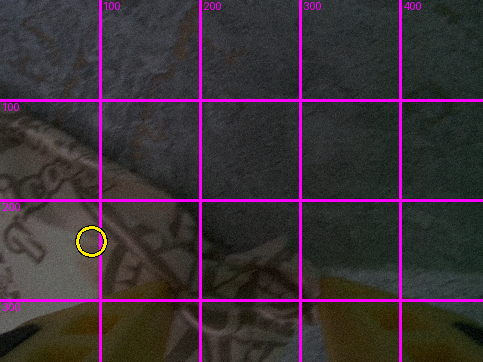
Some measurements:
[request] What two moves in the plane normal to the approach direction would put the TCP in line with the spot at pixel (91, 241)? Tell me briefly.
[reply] 4.9 centimeters to the left and 1.4 centimeters up.
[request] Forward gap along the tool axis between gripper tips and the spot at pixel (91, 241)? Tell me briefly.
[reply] 0.7 centimeters ahead.
